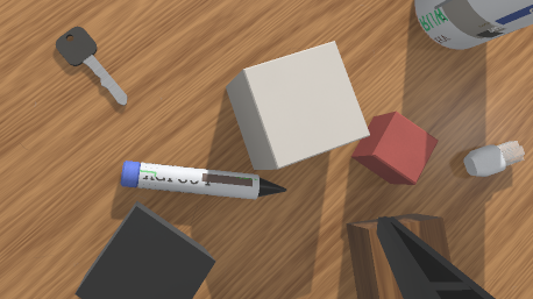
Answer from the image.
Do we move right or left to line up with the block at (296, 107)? Right
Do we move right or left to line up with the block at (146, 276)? Left
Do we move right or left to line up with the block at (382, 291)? Right
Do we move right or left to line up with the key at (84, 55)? Left
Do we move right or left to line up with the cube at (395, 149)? Right
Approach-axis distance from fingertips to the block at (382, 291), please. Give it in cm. Roughly 8.7 centimeters
